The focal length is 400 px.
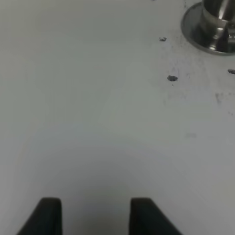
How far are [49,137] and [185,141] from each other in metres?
0.14

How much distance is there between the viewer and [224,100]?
1.497ft

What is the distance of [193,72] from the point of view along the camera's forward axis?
0.48m

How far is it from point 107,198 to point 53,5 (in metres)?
0.28

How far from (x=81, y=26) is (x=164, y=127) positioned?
17.6 centimetres

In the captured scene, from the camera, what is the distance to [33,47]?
483mm

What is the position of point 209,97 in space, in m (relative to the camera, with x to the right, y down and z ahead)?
(0.101, -0.023, 0.457)

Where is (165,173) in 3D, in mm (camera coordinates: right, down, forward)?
(47, 54, 400)

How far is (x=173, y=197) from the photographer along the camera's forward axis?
0.39m

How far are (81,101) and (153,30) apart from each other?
0.471ft

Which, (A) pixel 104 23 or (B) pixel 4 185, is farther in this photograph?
(A) pixel 104 23

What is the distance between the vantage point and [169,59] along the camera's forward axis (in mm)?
486

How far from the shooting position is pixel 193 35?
50.3cm

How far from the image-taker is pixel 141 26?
516mm

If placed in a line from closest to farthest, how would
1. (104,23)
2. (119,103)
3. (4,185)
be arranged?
(4,185), (119,103), (104,23)

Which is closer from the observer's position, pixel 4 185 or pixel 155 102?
pixel 4 185

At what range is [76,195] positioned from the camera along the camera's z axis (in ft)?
1.25

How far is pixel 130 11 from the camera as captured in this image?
53.1 centimetres

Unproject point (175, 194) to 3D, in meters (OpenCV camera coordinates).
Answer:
(0.054, 0.073, 0.388)

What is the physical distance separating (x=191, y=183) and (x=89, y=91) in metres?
0.15

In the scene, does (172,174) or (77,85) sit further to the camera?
(77,85)

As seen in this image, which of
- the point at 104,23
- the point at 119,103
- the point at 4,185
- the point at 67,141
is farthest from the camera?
the point at 104,23

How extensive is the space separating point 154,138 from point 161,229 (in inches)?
12.72
